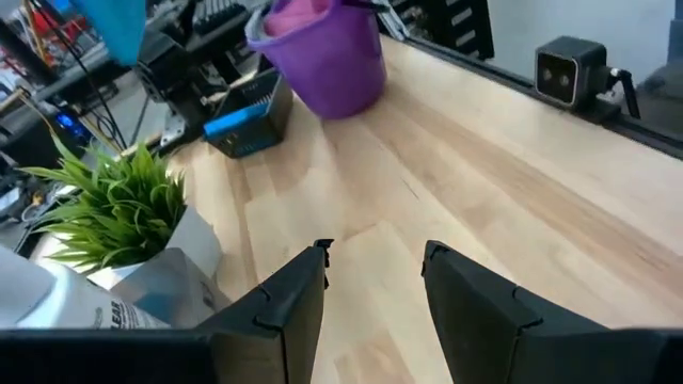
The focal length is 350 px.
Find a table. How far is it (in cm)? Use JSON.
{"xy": [374, 278], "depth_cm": 27.0}
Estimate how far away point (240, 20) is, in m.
0.956
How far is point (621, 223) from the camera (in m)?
0.220
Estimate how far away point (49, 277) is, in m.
0.149
